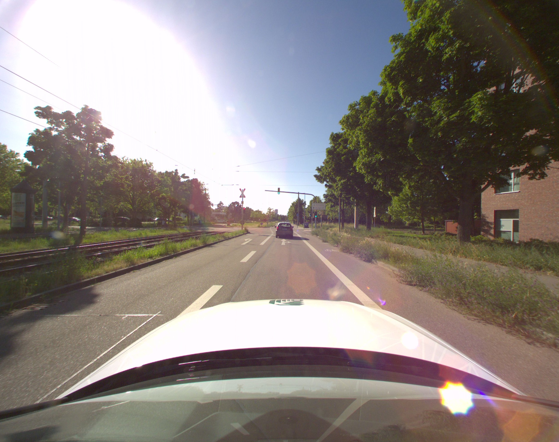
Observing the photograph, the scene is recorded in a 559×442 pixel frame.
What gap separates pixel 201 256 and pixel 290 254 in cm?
396

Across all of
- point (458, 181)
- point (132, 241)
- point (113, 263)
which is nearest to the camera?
point (113, 263)

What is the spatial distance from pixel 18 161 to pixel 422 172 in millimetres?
64465

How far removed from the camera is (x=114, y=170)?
57.0 ft

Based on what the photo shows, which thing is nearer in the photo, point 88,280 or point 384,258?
point 88,280

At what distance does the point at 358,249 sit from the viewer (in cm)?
866

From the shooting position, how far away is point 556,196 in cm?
1703

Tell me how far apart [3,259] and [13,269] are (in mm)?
2554

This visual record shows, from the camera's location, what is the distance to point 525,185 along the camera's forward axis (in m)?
18.9

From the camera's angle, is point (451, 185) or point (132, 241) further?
point (132, 241)

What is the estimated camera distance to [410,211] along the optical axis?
33.8m

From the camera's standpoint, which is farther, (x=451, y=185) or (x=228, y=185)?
(x=228, y=185)

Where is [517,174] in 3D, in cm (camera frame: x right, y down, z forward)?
(1330, -256, 1191)

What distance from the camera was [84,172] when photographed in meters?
14.7

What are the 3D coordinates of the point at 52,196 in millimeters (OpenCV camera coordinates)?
(-29381, -2876, 26590)

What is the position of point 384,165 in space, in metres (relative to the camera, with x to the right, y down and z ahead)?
(5.23, -2.78, 10.81)

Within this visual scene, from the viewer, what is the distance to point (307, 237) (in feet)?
70.2

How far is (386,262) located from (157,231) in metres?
23.3

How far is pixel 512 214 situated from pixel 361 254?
25.3 metres

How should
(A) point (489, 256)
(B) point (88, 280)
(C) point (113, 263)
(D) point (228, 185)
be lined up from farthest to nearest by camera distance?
1. (D) point (228, 185)
2. (A) point (489, 256)
3. (C) point (113, 263)
4. (B) point (88, 280)

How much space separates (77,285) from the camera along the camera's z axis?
189 inches

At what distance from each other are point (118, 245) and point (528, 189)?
1294 inches

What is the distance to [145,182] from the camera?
138 ft
